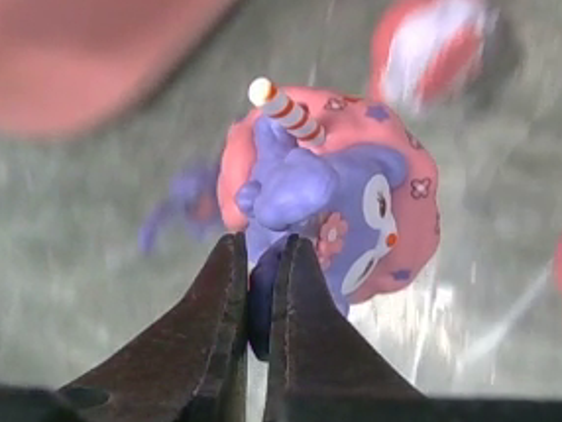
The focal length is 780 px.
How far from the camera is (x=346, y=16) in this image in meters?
0.34

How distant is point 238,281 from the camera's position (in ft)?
0.38

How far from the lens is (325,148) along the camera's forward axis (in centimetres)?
18.6

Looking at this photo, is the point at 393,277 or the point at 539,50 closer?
the point at 393,277

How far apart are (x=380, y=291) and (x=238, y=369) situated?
0.11 m

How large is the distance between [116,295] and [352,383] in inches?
13.28

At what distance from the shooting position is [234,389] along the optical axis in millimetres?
85

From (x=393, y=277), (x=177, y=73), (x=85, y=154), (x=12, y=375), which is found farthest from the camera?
(x=12, y=375)

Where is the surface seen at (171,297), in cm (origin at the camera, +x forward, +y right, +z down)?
(38.9, -5.4, 4.2)

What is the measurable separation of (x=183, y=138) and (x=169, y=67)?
0.119 feet

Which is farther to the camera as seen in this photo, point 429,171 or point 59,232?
point 59,232

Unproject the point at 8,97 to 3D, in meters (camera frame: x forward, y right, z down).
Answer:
(0.391, -0.138, -0.058)

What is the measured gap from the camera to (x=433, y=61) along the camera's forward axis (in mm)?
269

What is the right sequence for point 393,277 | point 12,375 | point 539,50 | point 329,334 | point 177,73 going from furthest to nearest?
point 12,375 > point 177,73 > point 539,50 > point 393,277 > point 329,334

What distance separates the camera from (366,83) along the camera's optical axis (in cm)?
33.9

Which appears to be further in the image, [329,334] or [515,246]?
[515,246]

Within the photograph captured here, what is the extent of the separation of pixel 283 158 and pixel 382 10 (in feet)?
0.58

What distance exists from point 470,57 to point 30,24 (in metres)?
0.22

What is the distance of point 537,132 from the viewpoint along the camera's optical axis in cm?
31.0

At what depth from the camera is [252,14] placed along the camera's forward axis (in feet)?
1.19

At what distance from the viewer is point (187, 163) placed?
1.249 feet

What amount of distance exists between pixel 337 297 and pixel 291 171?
0.03 meters

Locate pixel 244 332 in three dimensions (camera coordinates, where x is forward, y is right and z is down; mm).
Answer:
(97, -4, 15)
